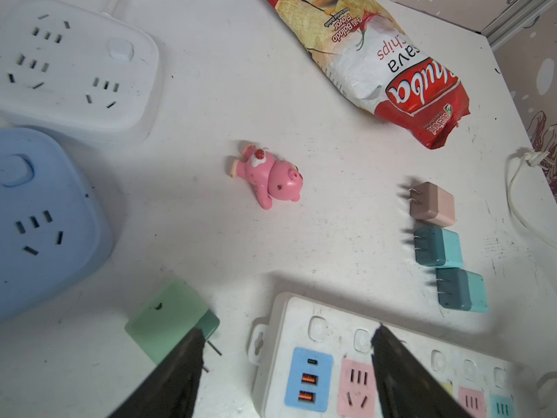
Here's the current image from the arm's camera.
**If you had to point to where the green plug located at column 167, row 318 is, would you point right or left of centre?**
left

**If this image were rotated 180 degrees, which side of the green plug located at column 167, row 318 would the gripper be on, right or left?**
left

**Scanning the photo from top to bottom, which of the green plug located at column 167, row 318 or the white socket block located at column 70, row 69 would you reach first?**
the white socket block

**Taking leftward in the camera view as positive, is the sideways position of the white socket block located at column 70, row 69 minus that of the gripper positive or negative?**
positive

**If someone said the camera shows the white socket block located at column 70, row 69 on the gripper's left, would you disagree or agree?**
agree

